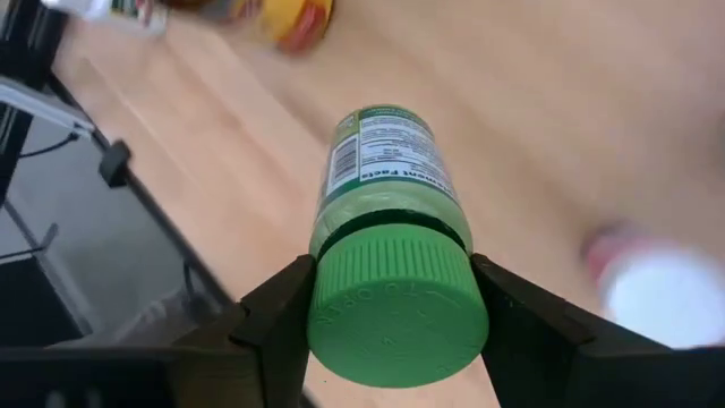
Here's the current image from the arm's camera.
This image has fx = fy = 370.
from the camera's view, the white bottle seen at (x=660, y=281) is, relative to the green cap seen at (x=399, y=326), on the right.
the green cap seen at (x=399, y=326) is the destination; in depth from the camera, the white bottle goes closer
